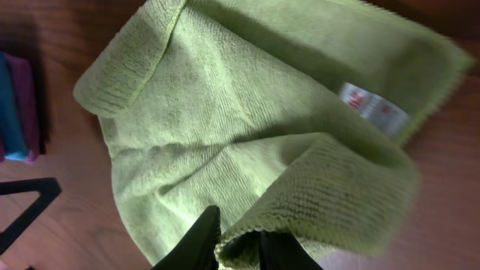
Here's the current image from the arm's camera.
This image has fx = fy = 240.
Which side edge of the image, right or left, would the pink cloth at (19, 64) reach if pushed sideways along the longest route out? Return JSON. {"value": "right"}
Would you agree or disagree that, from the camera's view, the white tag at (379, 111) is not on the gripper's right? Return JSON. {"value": "disagree"}
